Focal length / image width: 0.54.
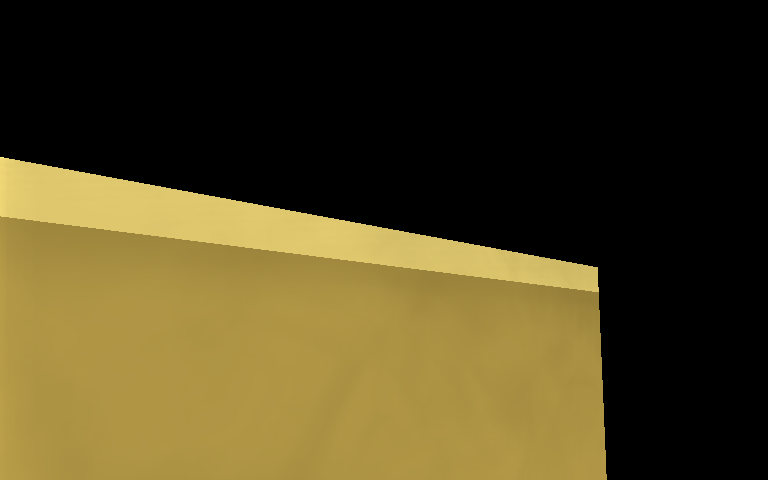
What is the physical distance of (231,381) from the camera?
0.879 metres

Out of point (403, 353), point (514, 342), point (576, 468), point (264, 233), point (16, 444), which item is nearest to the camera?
point (16, 444)

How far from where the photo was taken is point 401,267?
116.0 cm

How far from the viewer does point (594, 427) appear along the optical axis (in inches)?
61.80

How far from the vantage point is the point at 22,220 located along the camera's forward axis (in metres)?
0.722

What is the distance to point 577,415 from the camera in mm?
1521

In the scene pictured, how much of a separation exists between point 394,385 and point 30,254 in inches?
31.97

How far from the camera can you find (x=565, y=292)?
1569 mm

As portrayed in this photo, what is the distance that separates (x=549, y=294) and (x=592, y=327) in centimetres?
28.7

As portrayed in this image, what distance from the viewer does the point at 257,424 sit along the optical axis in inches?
35.33

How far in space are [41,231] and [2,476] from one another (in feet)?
1.286

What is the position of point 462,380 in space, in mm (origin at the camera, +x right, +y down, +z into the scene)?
(227, 407, 1234)

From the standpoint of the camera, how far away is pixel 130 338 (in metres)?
0.789

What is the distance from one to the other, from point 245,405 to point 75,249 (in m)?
0.439

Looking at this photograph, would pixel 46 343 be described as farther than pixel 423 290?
No

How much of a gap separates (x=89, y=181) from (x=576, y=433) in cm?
162.4

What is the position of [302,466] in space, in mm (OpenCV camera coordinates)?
(-180, 500, 941)

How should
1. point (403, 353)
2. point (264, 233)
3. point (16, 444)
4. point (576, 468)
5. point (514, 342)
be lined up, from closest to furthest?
point (16, 444) < point (264, 233) < point (403, 353) < point (514, 342) < point (576, 468)

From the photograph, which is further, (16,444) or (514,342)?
(514,342)

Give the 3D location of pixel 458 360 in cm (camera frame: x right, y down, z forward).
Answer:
(21.6, 34.9, 123.5)

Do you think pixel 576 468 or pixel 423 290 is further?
pixel 576 468

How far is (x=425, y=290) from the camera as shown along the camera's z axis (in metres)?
1.197

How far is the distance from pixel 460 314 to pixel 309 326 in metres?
0.484
